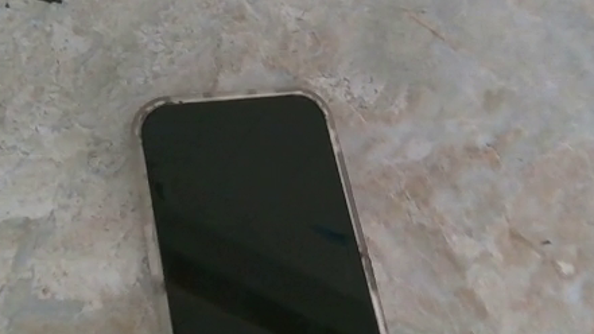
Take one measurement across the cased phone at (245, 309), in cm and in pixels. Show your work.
Real size ≈ 7.3 cm
Endpoints: (170, 321), (376, 289)
Size in pixels = √((376 − 170)² + (321 − 289)²) = 208 px
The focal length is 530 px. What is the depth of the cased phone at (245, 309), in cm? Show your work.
Distance from the camera = focal length × real size / size in pixels = 530 × 7.3 / 208 = 18.6 cm
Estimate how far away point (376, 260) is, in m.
0.203
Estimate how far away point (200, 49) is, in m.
0.207
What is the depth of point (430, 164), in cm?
22.1
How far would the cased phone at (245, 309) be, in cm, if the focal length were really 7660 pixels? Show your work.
Distance from the camera = focal length × real size / size in pixels = 7660 × 7.3 / 208 = 268.8 cm
